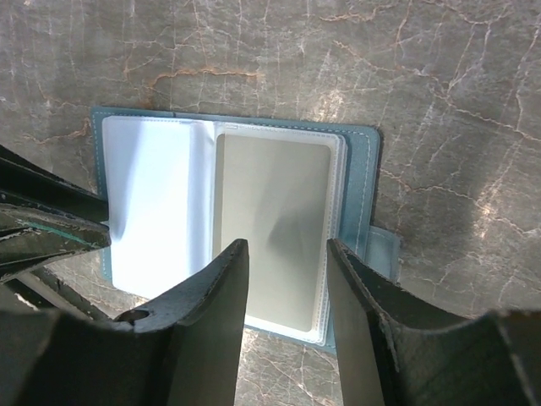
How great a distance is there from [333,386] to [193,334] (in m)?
0.136

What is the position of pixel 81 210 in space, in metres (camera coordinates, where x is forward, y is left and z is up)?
(0.201, 0.101, -0.004)

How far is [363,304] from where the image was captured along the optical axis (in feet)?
0.263

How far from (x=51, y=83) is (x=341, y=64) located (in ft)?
0.581

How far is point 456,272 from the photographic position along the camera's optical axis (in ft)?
0.468

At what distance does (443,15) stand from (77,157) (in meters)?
0.207

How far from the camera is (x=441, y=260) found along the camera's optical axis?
0.144m

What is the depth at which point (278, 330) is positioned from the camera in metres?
0.178

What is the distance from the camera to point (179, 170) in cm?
18.1

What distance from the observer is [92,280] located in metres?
0.239

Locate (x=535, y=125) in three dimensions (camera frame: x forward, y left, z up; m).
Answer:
(0.123, -0.094, 0.027)

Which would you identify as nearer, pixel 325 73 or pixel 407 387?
pixel 407 387

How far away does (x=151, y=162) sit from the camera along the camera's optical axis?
0.616ft

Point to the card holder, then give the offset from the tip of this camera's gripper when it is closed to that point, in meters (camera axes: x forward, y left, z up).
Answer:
(361, 181), offset (0.003, -0.031, 0.027)

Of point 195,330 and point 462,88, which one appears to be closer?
point 195,330

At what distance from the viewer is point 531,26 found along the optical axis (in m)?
0.119

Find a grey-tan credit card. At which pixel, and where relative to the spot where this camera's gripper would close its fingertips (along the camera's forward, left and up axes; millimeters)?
[272,194], offset (19, 6, 21)

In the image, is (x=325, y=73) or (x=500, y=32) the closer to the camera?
(x=500, y=32)

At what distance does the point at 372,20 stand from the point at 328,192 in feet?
0.233
